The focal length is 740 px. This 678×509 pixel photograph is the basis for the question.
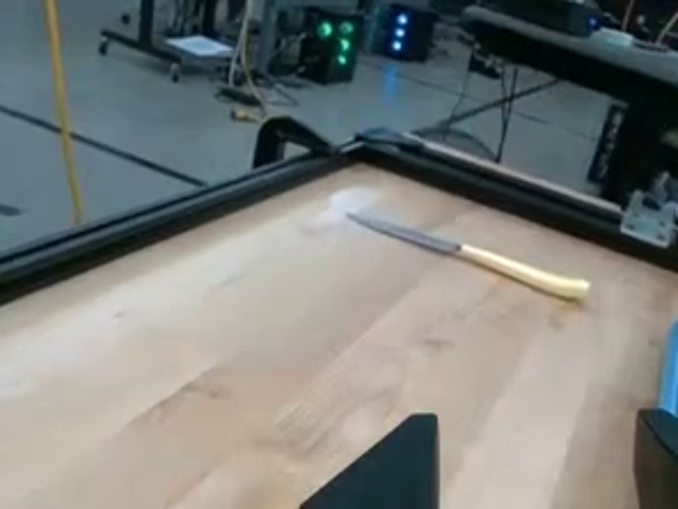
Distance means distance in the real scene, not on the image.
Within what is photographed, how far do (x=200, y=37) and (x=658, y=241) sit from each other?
376.0cm

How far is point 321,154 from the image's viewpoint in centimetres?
75.4

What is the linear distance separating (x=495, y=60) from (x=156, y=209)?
38.38 inches

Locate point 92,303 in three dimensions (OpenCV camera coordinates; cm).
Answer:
(-13.5, 2.9, 44.2)

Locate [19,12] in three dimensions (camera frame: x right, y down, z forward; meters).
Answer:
(-1.833, -1.404, 4.794)

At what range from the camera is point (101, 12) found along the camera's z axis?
509.7 centimetres

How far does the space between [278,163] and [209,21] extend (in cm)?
369.8

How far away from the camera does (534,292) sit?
0.581 meters

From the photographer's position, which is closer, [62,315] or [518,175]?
[62,315]

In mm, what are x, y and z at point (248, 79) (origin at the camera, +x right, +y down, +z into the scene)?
(-431, -874, 3915)

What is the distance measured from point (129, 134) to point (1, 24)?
1685 millimetres

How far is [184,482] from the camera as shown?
1.064 feet

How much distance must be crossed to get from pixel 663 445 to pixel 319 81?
426.1cm

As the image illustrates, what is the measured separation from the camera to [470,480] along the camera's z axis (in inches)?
13.89

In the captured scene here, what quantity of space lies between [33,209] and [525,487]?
2.401 metres

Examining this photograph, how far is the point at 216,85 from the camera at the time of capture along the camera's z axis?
13.753ft

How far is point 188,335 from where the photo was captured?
43.0cm

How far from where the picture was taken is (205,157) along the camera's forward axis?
127.29 inches

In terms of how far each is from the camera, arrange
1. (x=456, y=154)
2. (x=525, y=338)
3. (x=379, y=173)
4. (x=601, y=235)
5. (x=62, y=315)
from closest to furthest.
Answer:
(x=62, y=315), (x=525, y=338), (x=601, y=235), (x=379, y=173), (x=456, y=154)

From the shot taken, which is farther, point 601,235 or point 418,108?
point 418,108

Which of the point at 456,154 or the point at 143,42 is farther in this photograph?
the point at 143,42

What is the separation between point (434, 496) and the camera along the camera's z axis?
9.1cm

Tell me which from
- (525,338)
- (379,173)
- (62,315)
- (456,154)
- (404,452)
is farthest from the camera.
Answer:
(456,154)
